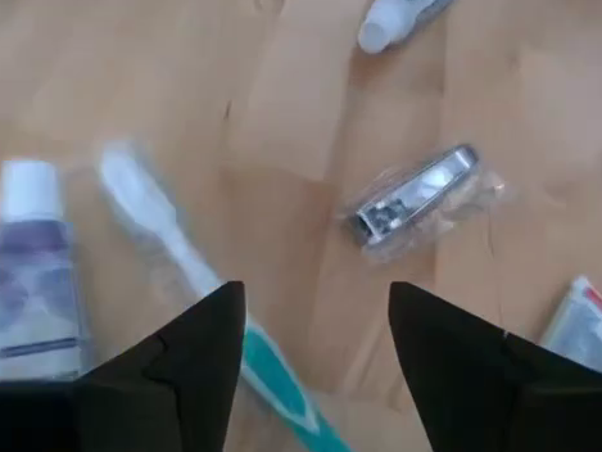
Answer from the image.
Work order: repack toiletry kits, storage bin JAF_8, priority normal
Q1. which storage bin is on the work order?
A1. The work order lists storage bin JAF_8.

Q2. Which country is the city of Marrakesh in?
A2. Morocco

Q3. Does the toothbrush seen at (189, 274) lie farther from the camera than the point at (87, 120)? (Y/N)
A3. N

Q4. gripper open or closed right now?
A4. Open

Q5. Which is nearer to the camera, would you say: the point at (109, 75) or the point at (587, 69)?
A5. point at (109, 75)

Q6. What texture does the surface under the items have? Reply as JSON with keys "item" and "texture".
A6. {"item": "surface", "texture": "wood grain"}

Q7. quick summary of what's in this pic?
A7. A black two-fingered gripper is over a light wooden surface with a white and teal toothbrush, a nail clipper in clear plastic, and a few tubes or bottles partly in view.

Q8. Of the point at (557, 68) and the point at (596, 306), is the latter farther from the camera? (Y/N)
A8. N

Q9. Range to the point at (339, 330) in inches?
A9. 5.8

